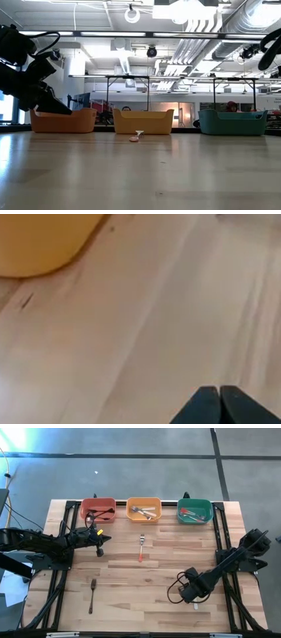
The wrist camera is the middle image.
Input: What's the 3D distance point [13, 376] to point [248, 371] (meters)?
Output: 0.112
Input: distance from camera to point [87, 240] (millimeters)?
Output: 284
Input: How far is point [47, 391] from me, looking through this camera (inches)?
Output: 8.0
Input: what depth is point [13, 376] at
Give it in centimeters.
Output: 21.5
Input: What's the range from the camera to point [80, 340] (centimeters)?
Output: 22.1
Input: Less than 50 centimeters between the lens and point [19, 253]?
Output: yes
